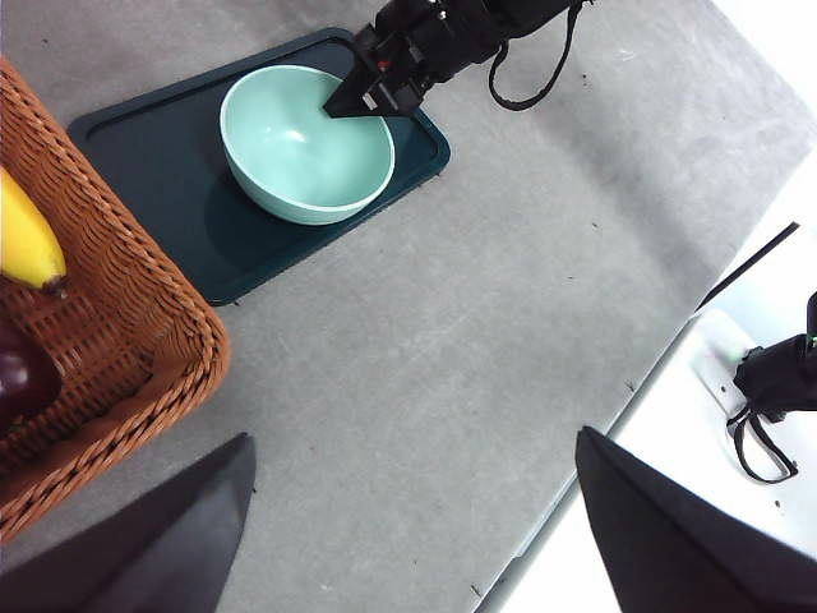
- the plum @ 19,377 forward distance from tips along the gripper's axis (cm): 15
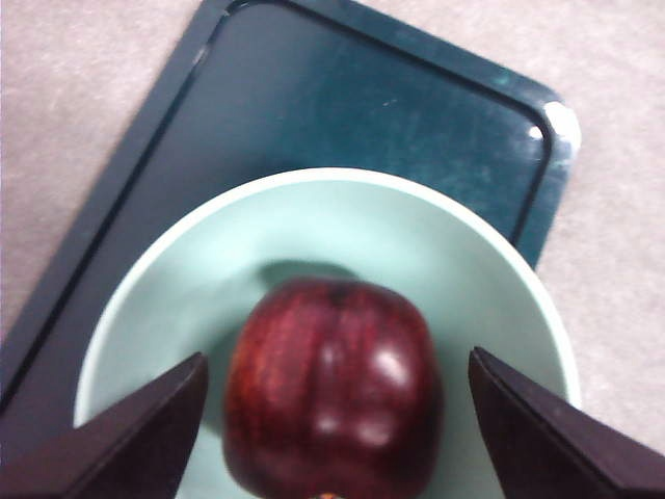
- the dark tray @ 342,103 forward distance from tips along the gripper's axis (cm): 10
